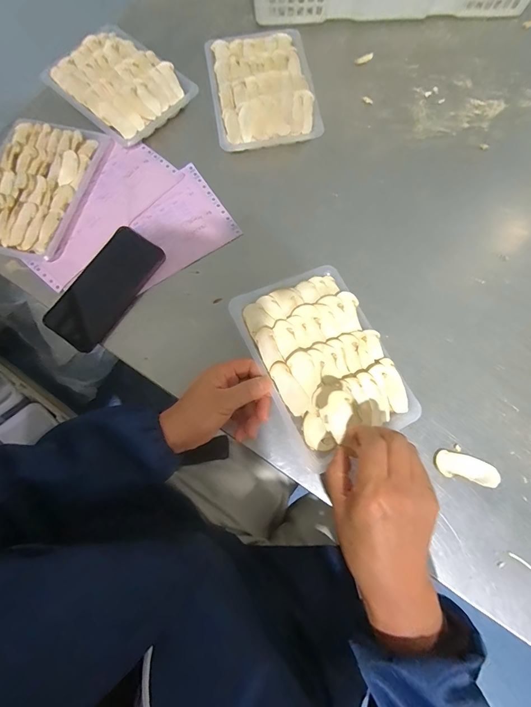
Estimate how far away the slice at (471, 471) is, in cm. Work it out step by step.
Opposite edges: (433, 460), (500, 477)
Real span across the line of sight ≈ 7.6 cm
Span in the image = √((500 - 433)² + (477 - 460)²) = 69 px
Focal length ≈ 340 px
Distance = focal length · real span / span in the image = 340 · 7.6 / 69 = 37.4 cm
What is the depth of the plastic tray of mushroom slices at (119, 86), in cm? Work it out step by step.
Opposite edges: (76, 46), (165, 123)
Real span across the line of sight ≈ 17.4 cm
Span in the image = √((165 - 76)² + (123 - 46)²) = 118 px
Distance = focal length · real span / span in the image = 340 · 17.4 / 118 = 50.1 cm
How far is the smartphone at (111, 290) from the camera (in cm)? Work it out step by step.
Opposite edges: (147, 239), (64, 339)
Real span across the line of sight ≈ 16.8 cm
Span in the image = √((147 - 64)² + (339 - 239)²) = 130 px
Distance = focal length · real span / span in the image = 340 · 16.8 / 130 = 43.9 cm
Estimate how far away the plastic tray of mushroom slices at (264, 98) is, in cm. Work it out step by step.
Opposite edges: (255, 34), (273, 146)
Real span across the line of sight ≈ 16.7 cm
Span in the image = √((273 - 255)² + (146 - 34)²) = 113 px
Distance = focal length · real span / span in the image = 340 · 16.7 / 113 = 50.2 cm
